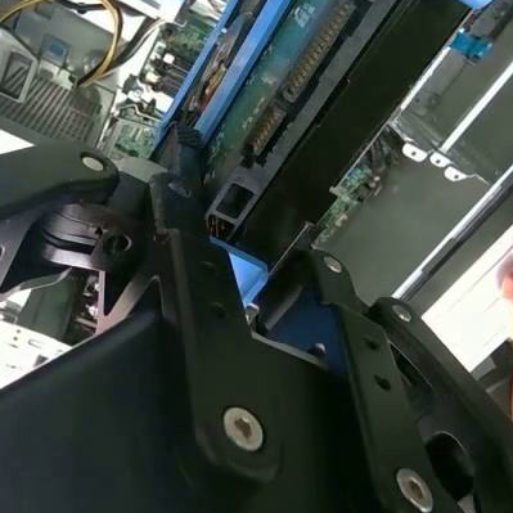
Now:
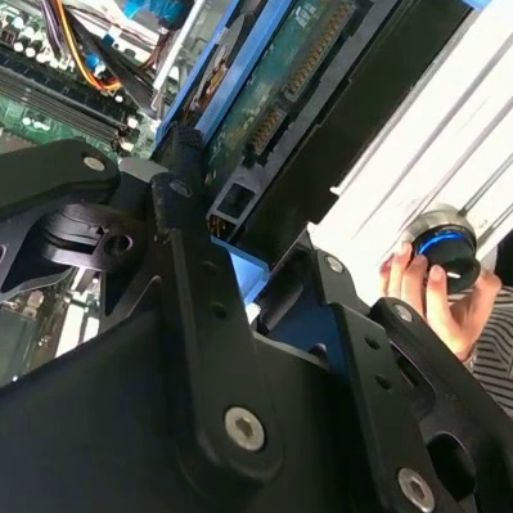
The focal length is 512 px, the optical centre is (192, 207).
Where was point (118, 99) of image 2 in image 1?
hidden
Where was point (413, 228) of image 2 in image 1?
out of view
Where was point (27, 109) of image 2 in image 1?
hidden
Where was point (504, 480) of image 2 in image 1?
on the gripper
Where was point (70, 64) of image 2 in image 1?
hidden
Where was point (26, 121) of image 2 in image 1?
hidden
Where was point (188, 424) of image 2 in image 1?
on the gripper
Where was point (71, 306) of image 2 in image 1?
hidden
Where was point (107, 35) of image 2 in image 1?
hidden
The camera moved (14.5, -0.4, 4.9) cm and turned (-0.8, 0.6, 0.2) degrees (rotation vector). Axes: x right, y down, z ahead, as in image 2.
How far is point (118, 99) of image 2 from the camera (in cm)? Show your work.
Same point in image 1: hidden, so can't triangulate
Estimated depth ~ 39.6 cm
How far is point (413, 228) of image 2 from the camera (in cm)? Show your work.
Same point in image 1: out of view, so can't triangulate
Estimated depth ~ 49.1 cm
